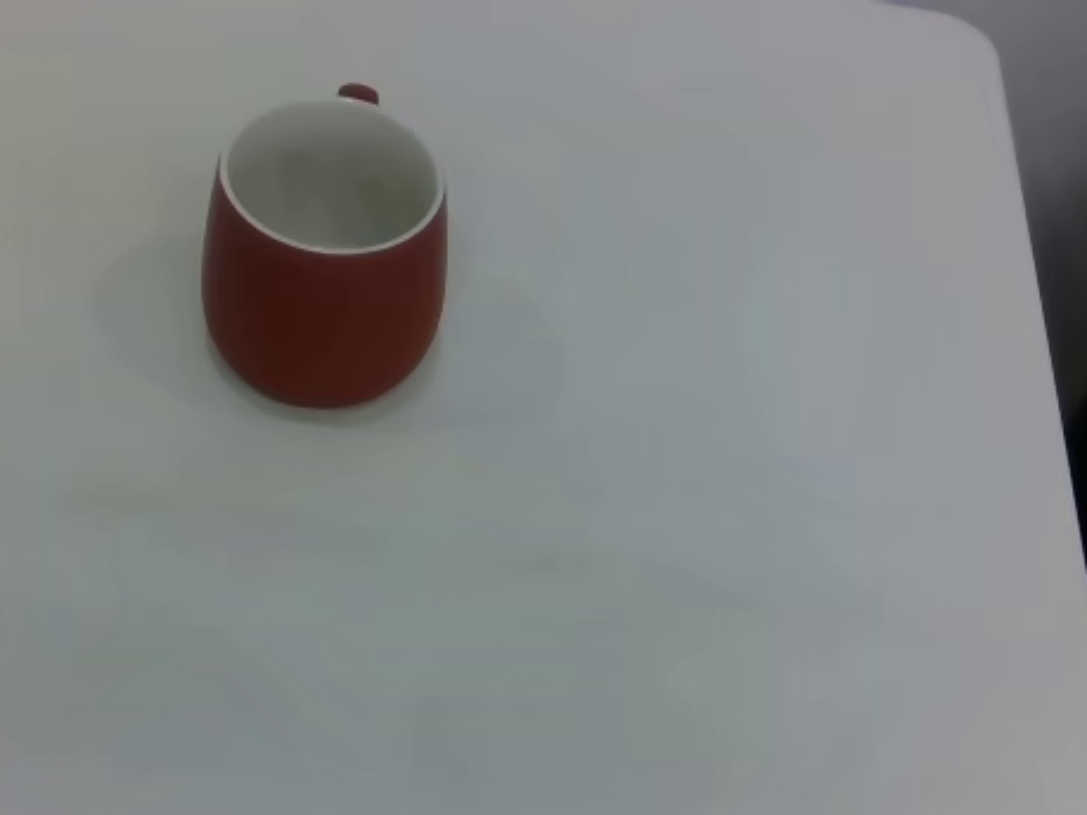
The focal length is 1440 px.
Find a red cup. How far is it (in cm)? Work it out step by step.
Pixel: (325, 273)
Edge pixels: (324, 100), (324, 408)
Span in pixels = 408 - 100 = 308 px
Real span ≈ 11.6 cm
Distance = focal length × real span / span in pixels = 1440 × 11.6 / 308 = 54.2 cm
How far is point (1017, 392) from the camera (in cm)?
60.1
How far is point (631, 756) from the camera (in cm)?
50.6
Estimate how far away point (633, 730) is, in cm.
51.1
